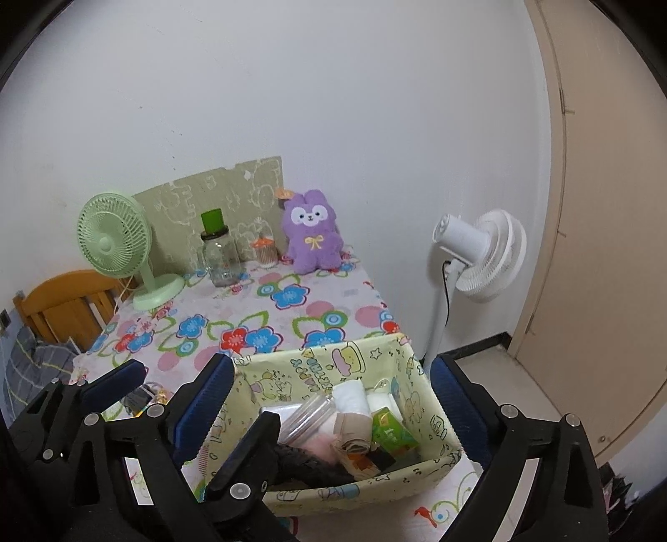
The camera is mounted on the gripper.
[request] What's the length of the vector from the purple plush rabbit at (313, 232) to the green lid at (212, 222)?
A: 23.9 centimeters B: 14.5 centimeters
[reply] A
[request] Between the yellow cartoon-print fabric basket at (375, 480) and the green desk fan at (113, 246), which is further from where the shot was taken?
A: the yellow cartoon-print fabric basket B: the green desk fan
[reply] B
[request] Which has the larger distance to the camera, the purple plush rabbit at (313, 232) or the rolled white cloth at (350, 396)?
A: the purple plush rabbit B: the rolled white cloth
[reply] A
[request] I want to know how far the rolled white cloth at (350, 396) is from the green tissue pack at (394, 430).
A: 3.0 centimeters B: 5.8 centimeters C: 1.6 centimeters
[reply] B
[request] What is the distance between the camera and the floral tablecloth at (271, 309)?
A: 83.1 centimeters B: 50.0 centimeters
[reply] B
